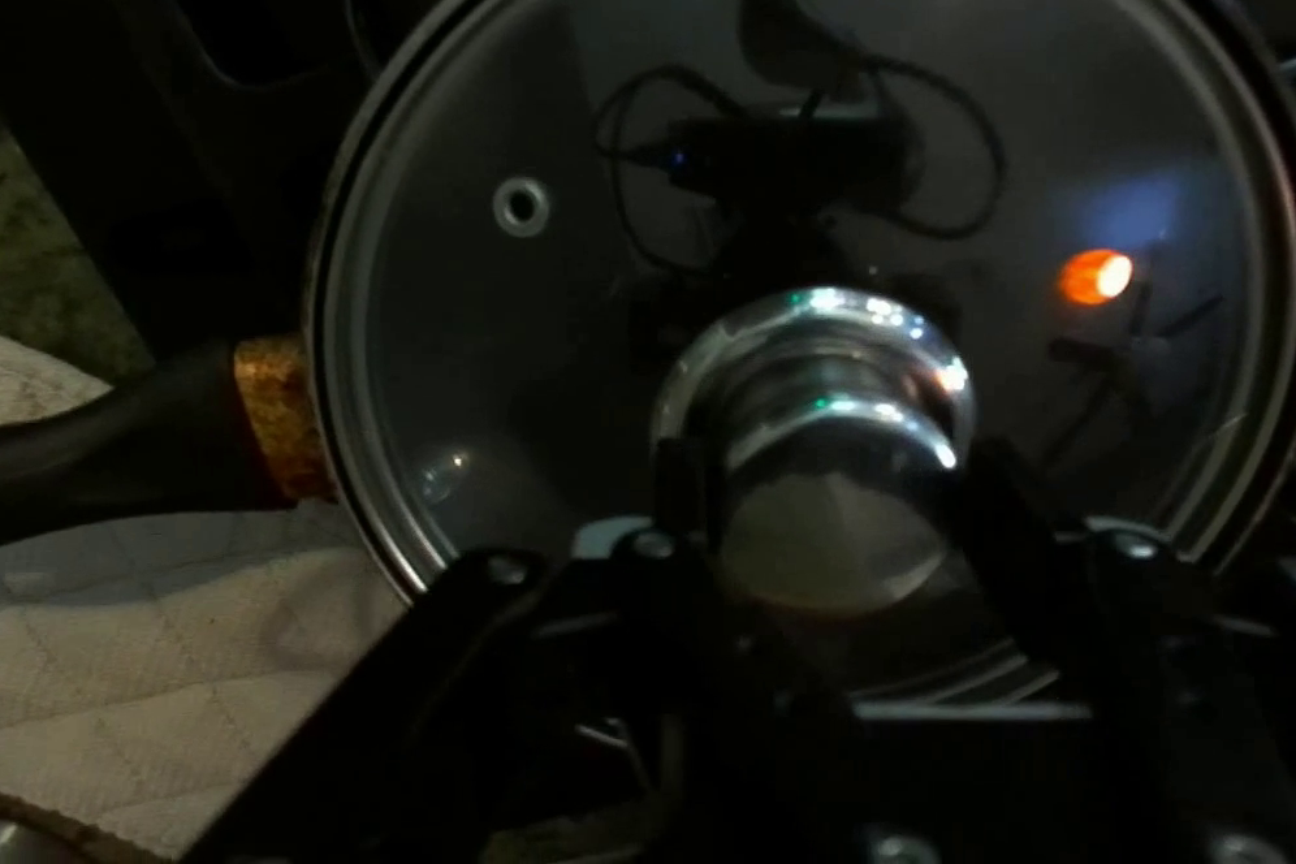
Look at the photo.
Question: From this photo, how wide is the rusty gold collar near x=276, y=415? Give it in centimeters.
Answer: Close to 1.3 centimeters.

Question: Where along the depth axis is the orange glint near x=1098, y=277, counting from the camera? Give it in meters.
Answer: Its depth is about 0.184 meters.

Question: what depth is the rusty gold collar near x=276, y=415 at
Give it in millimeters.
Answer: 193 millimeters or so.

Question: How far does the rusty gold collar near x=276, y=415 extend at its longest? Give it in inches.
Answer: It's 1.4 inches long.

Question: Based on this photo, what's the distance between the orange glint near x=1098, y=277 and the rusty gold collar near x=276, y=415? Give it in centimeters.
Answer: The distance is about 16.5 centimeters.

